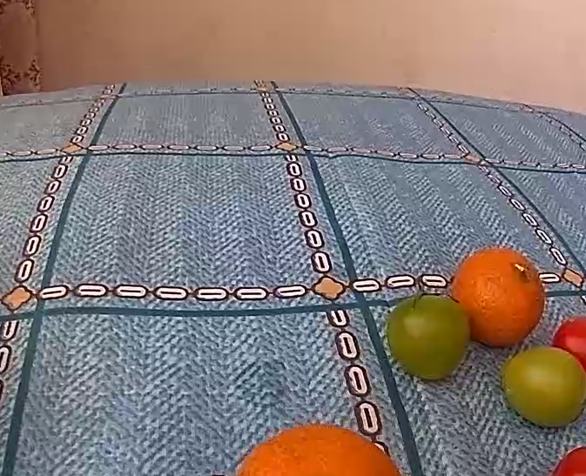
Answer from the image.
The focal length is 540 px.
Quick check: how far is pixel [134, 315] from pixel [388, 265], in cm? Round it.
It's about 11 cm.
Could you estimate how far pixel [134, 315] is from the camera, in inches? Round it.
That's 8 in.
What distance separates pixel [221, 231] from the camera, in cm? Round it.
About 24 cm from the camera.
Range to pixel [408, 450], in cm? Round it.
16 cm.
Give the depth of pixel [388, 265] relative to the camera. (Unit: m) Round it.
0.23 m.
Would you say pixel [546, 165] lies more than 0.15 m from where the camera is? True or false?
True
